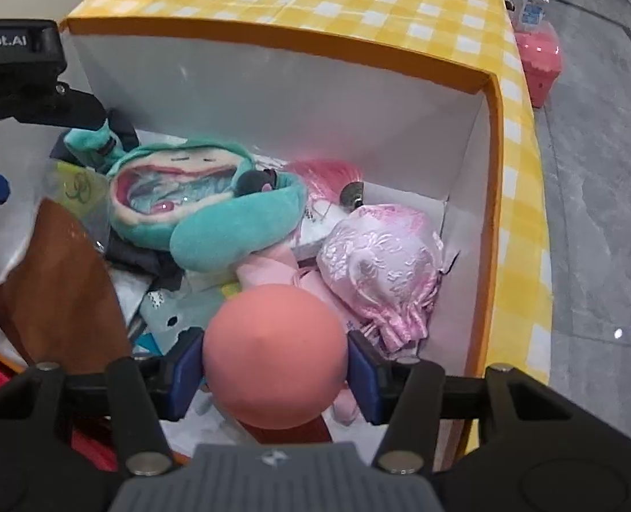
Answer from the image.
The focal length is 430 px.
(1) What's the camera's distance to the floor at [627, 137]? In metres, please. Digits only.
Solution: 0.915
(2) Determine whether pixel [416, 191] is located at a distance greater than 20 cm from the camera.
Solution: yes
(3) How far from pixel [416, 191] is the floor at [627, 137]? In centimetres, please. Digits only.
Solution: 105.5
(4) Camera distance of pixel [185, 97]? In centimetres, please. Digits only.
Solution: 26.7
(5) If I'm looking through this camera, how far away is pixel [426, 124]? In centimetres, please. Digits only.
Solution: 23.0
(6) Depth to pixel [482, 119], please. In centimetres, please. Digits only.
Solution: 20.1
